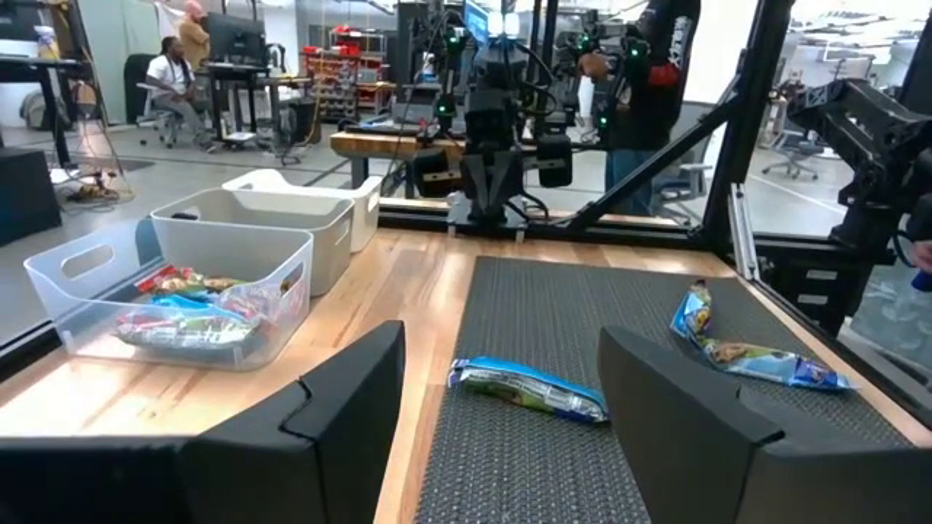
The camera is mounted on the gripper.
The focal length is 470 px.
How far must the end effector travel sideways and vertically to aim directly at the blue bar seen at (527,392)? Give it in mm. Right: 34 mm, down: 161 mm.
How far from the camera would you say the blue bar seen at (527,392) is? Give it in mm. About 365 mm.
